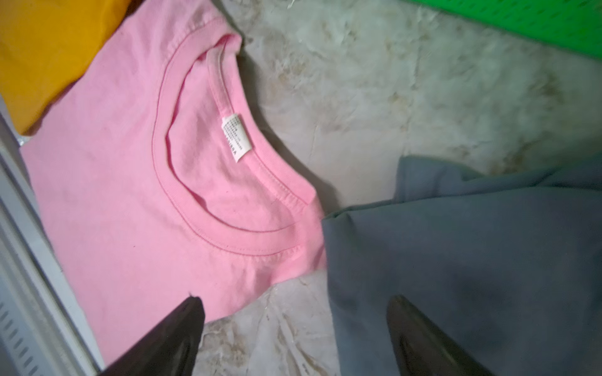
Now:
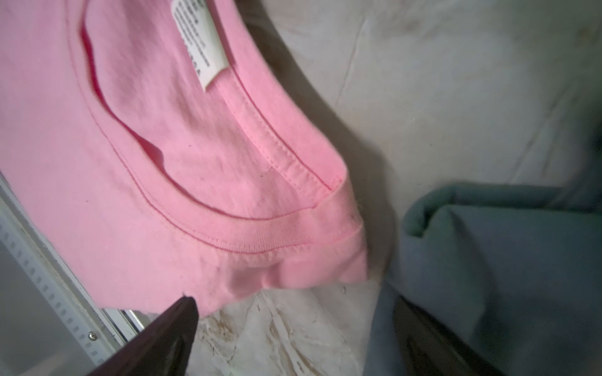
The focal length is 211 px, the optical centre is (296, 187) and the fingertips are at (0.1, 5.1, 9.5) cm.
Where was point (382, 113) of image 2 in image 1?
[331, 165]
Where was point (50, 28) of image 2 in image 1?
[135, 136]
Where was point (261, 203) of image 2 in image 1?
[271, 220]
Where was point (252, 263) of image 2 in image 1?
[267, 262]
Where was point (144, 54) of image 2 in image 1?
[202, 146]
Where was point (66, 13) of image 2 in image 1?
[153, 128]
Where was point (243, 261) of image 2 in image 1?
[261, 261]
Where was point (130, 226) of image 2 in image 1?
[177, 254]
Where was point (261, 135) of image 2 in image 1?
[270, 181]
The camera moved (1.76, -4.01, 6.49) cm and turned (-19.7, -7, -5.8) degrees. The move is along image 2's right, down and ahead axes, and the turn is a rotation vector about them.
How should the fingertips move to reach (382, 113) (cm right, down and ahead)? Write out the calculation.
Match in image 1: (331, 165)
Lens distortion: small
With the camera's turn undone = (331, 165) rotated by (19.7, 7, 5.8) degrees = (370, 90)
Shift in y = 90 - 113 = -23 px
Pixels from centre = 90 - 187 = -97 px
Depth = (focal length * move down - pixels from centre * move ahead) / shift = (211 * (-4.01) - (-97) * 6.49) / (-23) = (-846.11 - (-629.53)) / (-23) = -216.58 / (-23) = 9.4 cm
Right of the camera: about 3.8 cm
Down from the camera: about -3.1 cm
From the fingertips = (right, down, depth) - fingertips = (3.8, -3.1, 9.4) - (0.1, 5.1, 9.5) = (3.7, -8.2, -0.1) cm
Would closing now pinch that exact spot? no
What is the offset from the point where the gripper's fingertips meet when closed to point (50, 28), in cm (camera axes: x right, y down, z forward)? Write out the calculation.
Match in image 1: (135, 136)
Lens distortion: small
With the camera's turn undone = (135, 136) rotated by (19.7, 7, 5.8) degrees = (160, 40)
Shift in x = 160 - 50 = 110 px
Pixels from centre = 160 - 296 = -136 px
Depth = (focal length * move right - pixels from centre * move ahead) / shift = (211 * 1.76 - (-136) * 6.49) / 110 = (371.36 - (-882.64)) / 110 = 1254 / 110 = 11.4 cm
Right of the camera: about -13.3 cm
Down from the camera: about -8.0 cm
From the fingertips = (right, down, depth) - fingertips = (-13.3, -8.0, 11.4) - (0.1, 5.1, 9.5) = (-13.4, -13.1, 1.9) cm
Would closing now pinch that exact spot? no
